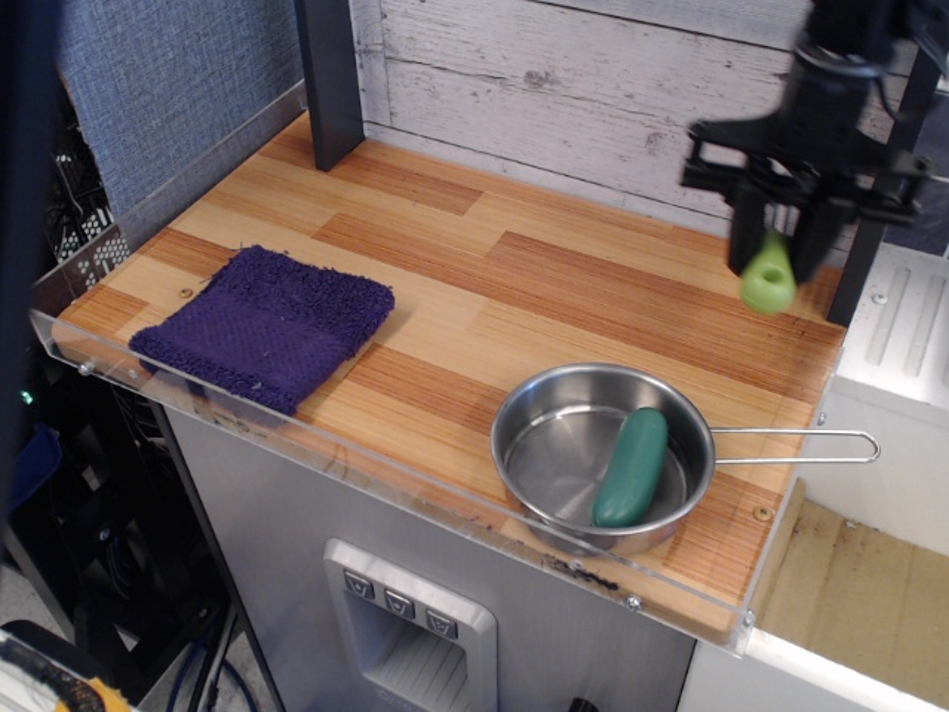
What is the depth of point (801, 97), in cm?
36.5
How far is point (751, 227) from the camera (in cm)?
40.8
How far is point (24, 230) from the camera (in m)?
0.139
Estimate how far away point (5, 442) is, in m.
0.155
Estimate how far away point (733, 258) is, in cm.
42.3
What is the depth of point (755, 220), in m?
0.405
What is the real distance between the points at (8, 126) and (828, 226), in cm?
34.8
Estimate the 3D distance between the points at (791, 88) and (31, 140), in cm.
32.6
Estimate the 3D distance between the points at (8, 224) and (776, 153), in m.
0.325
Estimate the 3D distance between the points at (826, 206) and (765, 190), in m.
0.026
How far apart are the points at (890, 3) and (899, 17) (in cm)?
1.0
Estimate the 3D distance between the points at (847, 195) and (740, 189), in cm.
4.5
